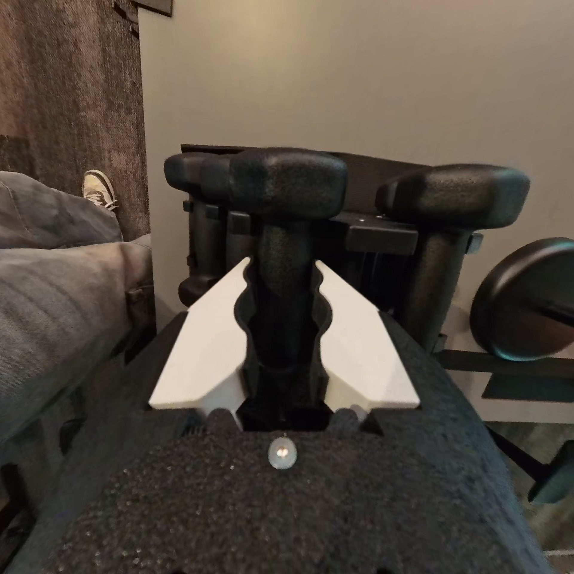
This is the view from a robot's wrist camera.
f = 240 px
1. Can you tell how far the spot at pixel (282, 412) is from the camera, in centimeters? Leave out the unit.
13.6
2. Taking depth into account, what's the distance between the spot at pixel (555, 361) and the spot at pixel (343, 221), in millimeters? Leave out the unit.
713
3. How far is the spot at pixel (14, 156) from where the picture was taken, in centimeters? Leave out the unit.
90.1
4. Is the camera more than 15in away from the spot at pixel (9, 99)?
yes
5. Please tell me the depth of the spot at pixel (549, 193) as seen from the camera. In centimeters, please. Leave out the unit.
39.8
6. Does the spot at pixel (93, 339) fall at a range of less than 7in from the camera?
no
